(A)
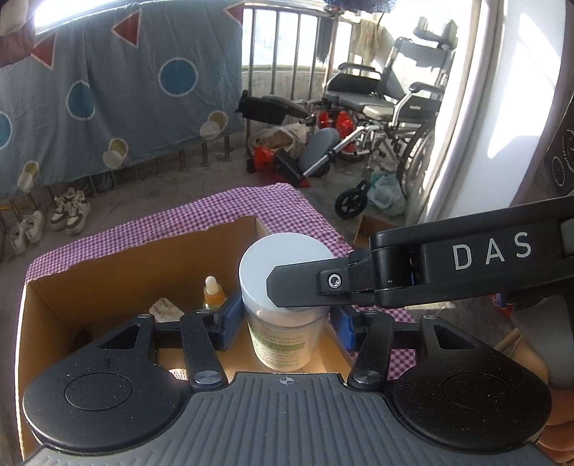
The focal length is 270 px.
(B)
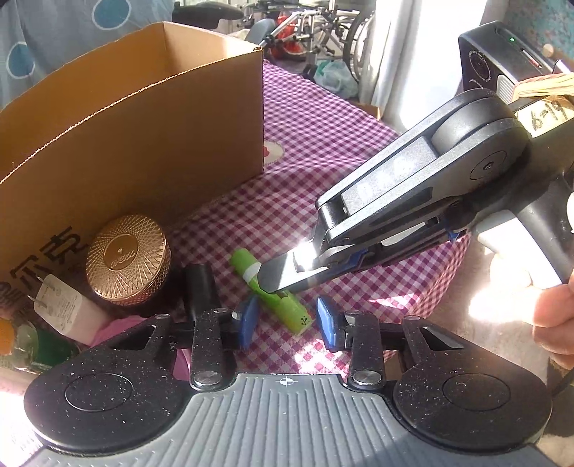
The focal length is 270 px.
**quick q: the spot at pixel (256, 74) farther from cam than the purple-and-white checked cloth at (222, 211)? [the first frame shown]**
yes

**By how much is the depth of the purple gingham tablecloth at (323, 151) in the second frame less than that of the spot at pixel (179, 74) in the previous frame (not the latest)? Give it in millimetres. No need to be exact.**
852

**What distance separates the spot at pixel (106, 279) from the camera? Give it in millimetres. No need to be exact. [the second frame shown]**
120

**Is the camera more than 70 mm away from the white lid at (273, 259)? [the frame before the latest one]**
yes

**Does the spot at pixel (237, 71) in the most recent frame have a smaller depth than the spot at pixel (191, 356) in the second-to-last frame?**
no

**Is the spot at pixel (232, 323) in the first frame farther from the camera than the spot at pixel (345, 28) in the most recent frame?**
no

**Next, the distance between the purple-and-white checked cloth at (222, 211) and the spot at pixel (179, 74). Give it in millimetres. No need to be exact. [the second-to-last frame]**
1087

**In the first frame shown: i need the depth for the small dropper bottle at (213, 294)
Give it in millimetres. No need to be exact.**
235

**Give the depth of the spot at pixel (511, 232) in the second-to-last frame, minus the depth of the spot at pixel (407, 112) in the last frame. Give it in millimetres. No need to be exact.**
-906

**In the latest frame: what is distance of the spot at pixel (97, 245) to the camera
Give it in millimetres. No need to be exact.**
130

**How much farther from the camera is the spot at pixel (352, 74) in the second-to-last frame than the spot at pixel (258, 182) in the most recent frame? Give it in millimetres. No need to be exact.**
1096

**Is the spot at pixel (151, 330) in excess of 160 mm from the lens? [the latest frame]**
no

